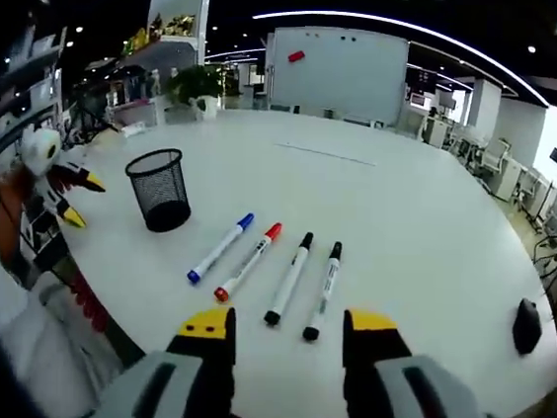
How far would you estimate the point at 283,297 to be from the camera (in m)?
0.19

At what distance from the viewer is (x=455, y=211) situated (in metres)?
0.33

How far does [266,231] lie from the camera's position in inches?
11.13

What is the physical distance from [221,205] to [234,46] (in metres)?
6.28

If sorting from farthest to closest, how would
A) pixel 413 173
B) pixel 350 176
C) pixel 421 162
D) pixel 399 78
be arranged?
pixel 399 78 > pixel 421 162 > pixel 413 173 > pixel 350 176

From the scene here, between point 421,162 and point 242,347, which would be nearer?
point 242,347

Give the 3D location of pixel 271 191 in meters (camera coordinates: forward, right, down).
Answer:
(0.371, -0.013, -0.032)

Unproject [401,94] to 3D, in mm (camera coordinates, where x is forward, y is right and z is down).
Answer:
(966, 738, -709)

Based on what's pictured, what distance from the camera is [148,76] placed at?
0.97 m

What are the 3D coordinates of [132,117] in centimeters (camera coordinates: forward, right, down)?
(100.9, -95.7, -59.3)

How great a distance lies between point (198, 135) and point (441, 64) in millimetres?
6472

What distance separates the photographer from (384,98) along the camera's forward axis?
1.03 metres

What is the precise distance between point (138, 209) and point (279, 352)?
328 millimetres

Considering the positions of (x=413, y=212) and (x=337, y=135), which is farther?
(x=337, y=135)

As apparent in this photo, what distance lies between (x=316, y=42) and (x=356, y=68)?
31.1cm

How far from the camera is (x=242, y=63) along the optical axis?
15.187 feet

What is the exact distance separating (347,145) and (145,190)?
587 millimetres

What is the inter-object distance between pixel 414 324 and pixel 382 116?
1.28m

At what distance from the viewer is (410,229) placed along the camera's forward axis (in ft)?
0.94

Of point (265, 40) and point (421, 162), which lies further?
point (265, 40)

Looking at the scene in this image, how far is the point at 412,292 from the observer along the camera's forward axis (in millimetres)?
193

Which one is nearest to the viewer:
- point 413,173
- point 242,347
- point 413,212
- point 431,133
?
point 242,347

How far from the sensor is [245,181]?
1.316 ft
